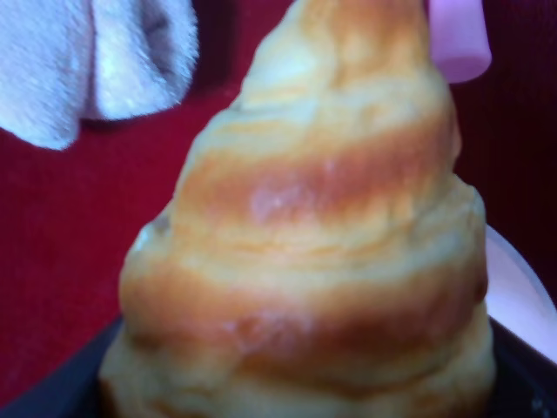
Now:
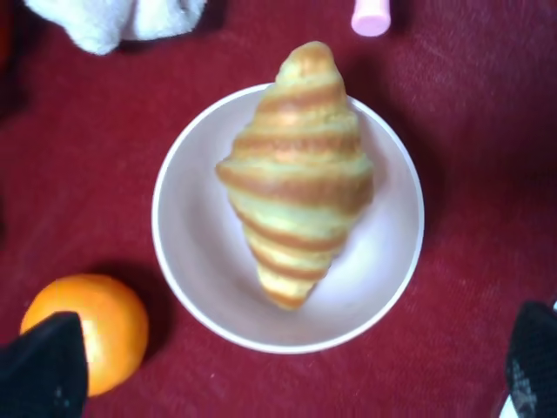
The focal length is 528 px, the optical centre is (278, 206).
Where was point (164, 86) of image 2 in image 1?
[156, 173]
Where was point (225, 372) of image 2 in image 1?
out of view
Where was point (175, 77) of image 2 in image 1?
[170, 158]
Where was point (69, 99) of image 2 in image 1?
[31, 207]
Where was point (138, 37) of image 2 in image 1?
[106, 117]
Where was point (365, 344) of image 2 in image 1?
out of view
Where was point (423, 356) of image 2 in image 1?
out of view
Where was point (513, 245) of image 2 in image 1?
out of view
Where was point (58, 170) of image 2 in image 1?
[29, 305]
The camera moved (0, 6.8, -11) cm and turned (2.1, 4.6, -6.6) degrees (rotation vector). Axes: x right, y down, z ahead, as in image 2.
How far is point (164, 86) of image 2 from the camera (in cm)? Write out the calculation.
In image 1: (156, 173)
Lens distortion: small
Corrected for the turn = (156, 173) rotated by (-2.1, -4.6, 6.6) degrees = (114, 175)
Parallax in y = 175 - 86 = 89 px
Pixels from centre = 175 - 206 = -31 px
Depth = (focal length * move down - pixels from centre * move ahead) / parallax = (528 * 6.8 - (-31) * (-11)) / 89 = (3590.4 - 341) / 89 = 3249.4 / 89 = 36.5 cm
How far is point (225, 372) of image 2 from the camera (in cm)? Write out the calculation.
In image 1: out of view, so can't triangulate
Depth ≈ 35.7 cm
